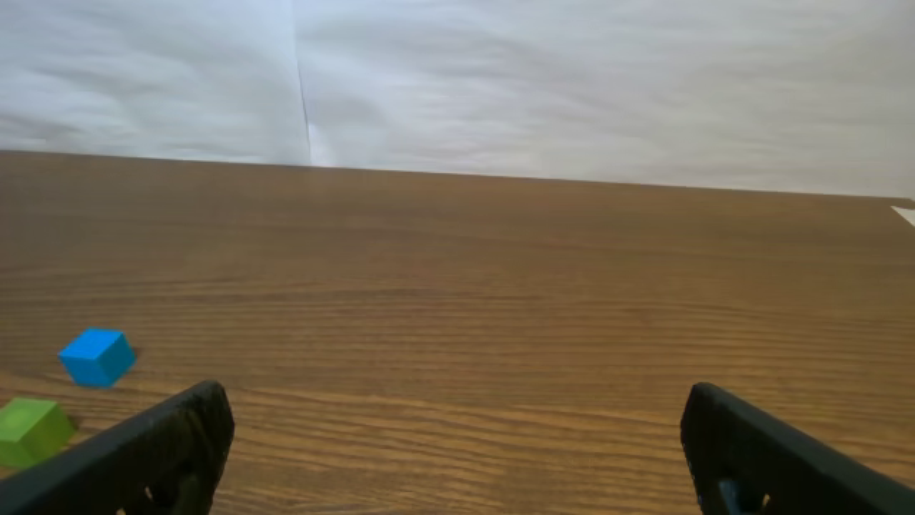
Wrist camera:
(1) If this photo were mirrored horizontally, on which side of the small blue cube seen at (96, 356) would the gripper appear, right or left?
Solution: left
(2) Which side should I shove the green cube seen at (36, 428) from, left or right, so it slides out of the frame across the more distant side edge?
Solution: left
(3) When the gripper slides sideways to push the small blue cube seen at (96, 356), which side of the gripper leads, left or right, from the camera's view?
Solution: left
